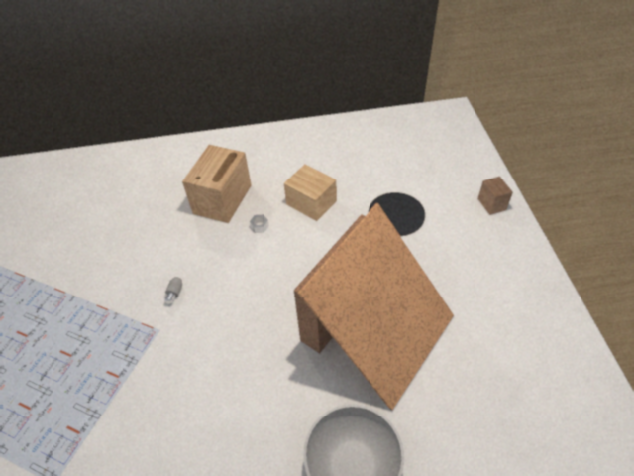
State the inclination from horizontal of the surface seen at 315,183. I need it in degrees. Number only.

0

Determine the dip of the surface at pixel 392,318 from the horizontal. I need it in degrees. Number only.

48

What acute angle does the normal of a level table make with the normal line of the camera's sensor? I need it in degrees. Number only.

39

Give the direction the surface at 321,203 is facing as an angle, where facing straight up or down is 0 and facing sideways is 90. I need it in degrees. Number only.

90

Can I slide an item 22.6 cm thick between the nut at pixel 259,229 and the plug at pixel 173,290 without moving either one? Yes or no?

no

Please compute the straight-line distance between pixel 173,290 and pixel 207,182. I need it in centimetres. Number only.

16.5

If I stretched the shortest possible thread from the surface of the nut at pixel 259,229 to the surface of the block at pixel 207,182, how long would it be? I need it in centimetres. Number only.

3.6

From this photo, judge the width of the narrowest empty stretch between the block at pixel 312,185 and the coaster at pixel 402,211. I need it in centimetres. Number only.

5.4

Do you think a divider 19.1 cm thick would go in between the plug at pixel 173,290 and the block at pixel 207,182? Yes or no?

no

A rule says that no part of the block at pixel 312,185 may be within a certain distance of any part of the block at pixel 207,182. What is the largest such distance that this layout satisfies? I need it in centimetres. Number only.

7.2

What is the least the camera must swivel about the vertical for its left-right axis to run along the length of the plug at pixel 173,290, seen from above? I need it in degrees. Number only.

80

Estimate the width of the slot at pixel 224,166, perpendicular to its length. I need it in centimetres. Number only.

1.4

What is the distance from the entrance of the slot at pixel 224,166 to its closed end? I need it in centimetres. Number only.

2.1

